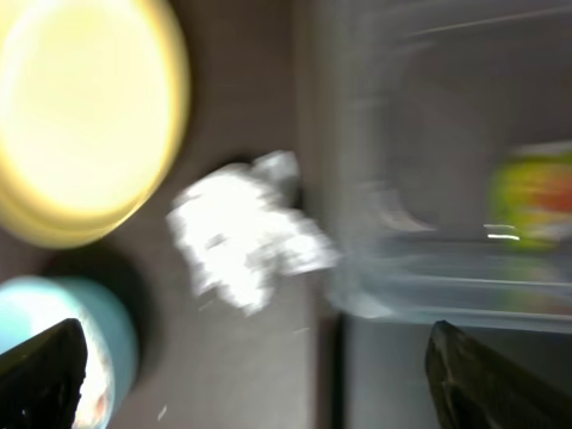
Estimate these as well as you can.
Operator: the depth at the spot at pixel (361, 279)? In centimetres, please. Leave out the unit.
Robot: 22.1
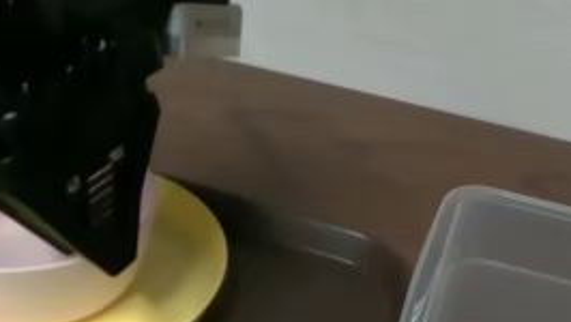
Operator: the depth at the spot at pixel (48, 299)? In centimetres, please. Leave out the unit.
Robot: 31.0
